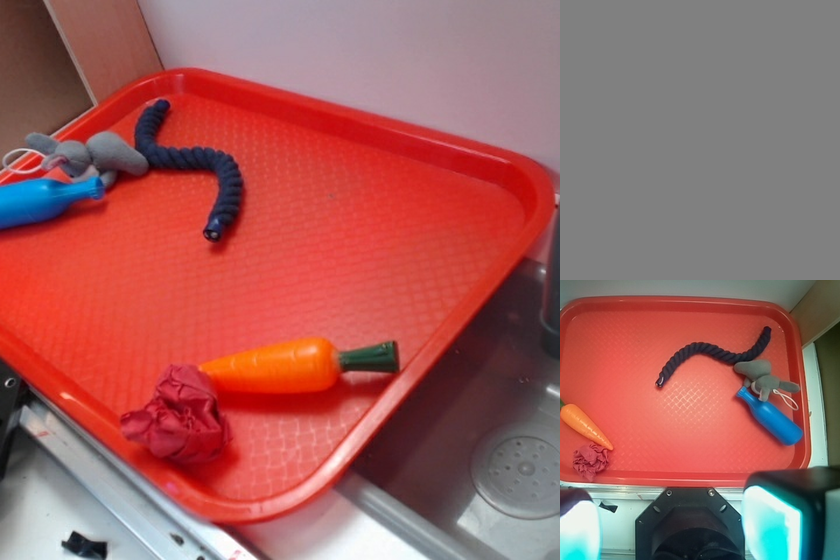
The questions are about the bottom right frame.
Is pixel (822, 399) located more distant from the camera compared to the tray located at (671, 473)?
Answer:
yes
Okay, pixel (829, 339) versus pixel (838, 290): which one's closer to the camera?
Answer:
pixel (838, 290)
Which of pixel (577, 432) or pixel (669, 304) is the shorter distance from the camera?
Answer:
pixel (577, 432)
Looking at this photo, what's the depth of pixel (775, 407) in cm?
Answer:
29.4 centimetres
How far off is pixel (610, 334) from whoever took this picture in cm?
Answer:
29.6 centimetres
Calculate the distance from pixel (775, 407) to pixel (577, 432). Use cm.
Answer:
29.2 centimetres
